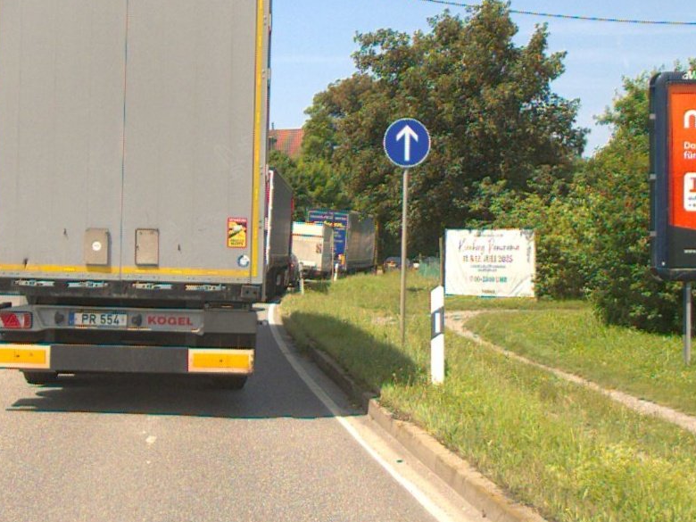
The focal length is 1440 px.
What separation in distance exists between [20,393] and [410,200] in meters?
31.5

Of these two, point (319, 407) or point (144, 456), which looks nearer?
point (144, 456)

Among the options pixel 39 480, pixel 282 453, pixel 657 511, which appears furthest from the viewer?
pixel 282 453

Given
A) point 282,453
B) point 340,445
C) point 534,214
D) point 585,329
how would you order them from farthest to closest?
point 534,214
point 585,329
point 340,445
point 282,453

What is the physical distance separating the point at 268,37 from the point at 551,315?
20.3 metres

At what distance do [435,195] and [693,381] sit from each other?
24.9 metres

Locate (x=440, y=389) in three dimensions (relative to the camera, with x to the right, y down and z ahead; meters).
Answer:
(0.83, 1.12, 13.41)

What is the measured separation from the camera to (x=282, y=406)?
13.7 metres

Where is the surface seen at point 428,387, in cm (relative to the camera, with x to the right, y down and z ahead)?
(73, 111, 1354)

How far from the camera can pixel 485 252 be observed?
40.5m

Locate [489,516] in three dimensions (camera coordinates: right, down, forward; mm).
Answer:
(796, 1387, 8422)

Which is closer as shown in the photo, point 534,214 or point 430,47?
point 534,214

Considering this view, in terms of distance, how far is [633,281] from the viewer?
1163 inches

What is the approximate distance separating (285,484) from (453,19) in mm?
39117

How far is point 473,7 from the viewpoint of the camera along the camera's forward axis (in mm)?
44193

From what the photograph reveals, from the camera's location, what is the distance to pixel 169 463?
32.4 ft

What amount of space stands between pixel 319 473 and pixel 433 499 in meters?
1.11

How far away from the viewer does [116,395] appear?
14.0 meters

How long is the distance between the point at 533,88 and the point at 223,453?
117 ft

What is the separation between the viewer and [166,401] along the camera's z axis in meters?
13.7

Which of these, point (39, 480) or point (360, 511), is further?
point (39, 480)

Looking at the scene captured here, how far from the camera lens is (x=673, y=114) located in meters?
21.4

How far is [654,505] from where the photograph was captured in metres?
7.57
